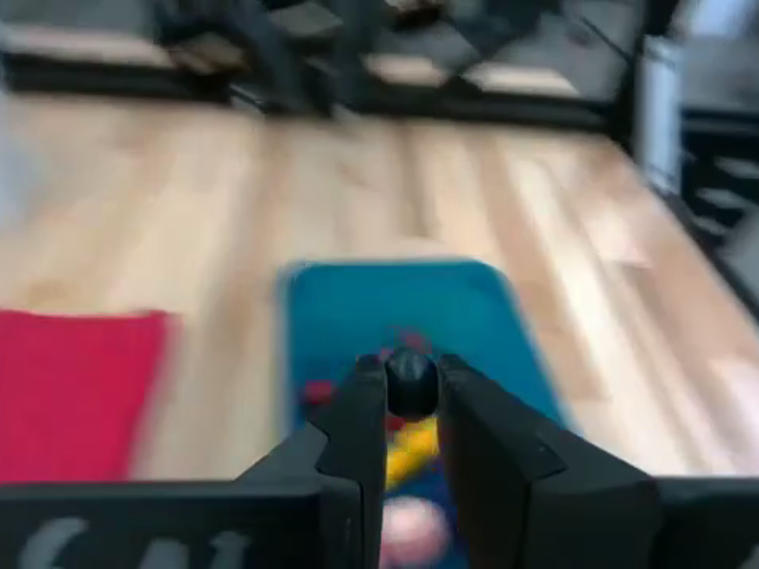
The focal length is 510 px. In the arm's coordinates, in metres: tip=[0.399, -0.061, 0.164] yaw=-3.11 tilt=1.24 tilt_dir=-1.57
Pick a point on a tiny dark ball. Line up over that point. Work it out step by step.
Tiny dark ball: pixel (413, 381)
Where the gripper would land: (408, 378)
Error right in the image ~ 0.000 m
Error up in the image ~ -0.004 m
Image right, in the arm's axes = (cos(yaw), sin(yaw)) = (cos(-3.11), sin(-3.11)) = (-1.000, -0.032)
Image up, in the arm's axes = (-sin(yaw), cos(yaw)) = (0.032, -1.000)
Move = error right * image right + error up * image up = 0.000 * (-1.000, -0.032) + (-0.004) * (0.032, -1.000) = (0.000, 0.004) m
New position = tip + move = (0.399, -0.061) + (0.000, 0.004) = (0.399, -0.057) m
Distance to move = sqrt(0.000**2 + 0.004**2) = 0.004 m
Lined up already (within 0.02 m)? 0.004 < 0.02, so yes
